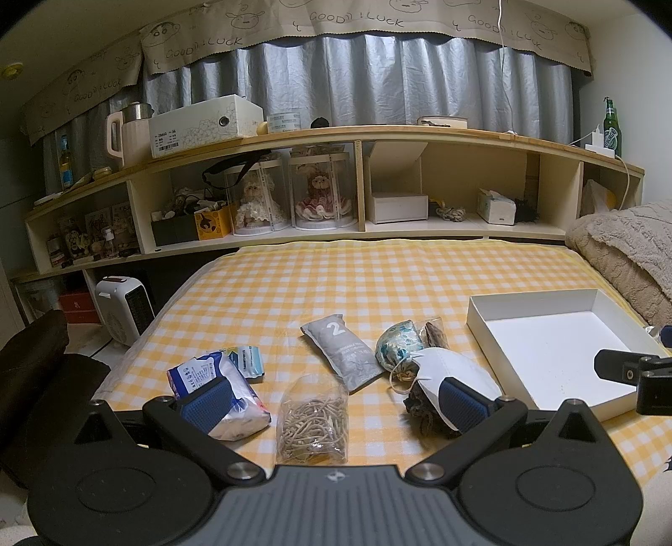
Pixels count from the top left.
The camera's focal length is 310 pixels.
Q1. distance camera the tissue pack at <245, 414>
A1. 32 cm

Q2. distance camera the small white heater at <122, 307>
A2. 76 cm

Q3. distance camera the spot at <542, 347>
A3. 43 cm

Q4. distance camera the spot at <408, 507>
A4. 5 cm

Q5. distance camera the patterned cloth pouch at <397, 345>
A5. 42 cm

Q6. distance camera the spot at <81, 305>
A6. 102 cm

